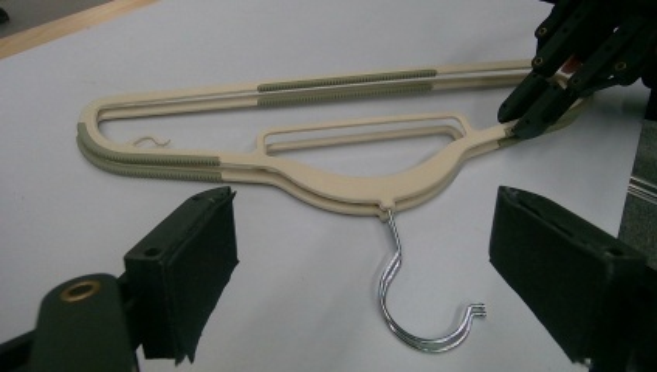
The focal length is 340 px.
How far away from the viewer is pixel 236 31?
0.356 metres

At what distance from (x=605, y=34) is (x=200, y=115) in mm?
298

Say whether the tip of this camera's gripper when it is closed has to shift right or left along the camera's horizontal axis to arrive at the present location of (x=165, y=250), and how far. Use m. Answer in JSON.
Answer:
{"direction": "left", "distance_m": 0.042}

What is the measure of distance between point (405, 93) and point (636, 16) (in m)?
0.151

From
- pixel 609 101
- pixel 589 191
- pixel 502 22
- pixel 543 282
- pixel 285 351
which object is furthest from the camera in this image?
pixel 502 22

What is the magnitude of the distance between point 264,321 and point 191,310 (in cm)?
10.5

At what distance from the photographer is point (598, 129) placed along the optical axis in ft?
0.884

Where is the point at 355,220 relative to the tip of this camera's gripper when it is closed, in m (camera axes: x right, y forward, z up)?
(0.007, 0.095, -0.014)

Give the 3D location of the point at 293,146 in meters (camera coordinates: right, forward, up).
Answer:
(-0.026, 0.247, 0.029)

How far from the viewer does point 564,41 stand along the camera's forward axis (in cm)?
22.9

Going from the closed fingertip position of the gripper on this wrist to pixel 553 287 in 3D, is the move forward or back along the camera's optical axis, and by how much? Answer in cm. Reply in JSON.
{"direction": "back", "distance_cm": 3.8}

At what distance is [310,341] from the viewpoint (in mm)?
164

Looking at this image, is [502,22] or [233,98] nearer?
[233,98]

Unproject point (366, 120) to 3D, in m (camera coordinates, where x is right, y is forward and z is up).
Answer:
(0.030, 0.265, 0.052)

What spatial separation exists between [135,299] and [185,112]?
0.234m

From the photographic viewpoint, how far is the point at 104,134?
9.95 inches

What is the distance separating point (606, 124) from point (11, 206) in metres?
0.436

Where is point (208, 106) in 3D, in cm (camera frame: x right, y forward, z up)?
(-9.7, 27.0, 6.4)

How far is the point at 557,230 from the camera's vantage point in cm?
7.4

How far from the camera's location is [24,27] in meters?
1.535

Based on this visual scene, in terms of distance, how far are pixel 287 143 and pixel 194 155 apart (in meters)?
0.065

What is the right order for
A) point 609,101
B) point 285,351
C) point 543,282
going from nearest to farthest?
point 543,282, point 285,351, point 609,101

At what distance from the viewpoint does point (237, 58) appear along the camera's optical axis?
32.4cm

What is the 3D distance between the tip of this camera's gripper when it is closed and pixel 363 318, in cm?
8.4

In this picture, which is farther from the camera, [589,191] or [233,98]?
[233,98]

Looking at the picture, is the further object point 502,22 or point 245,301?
point 502,22

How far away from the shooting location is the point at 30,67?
0.305 metres
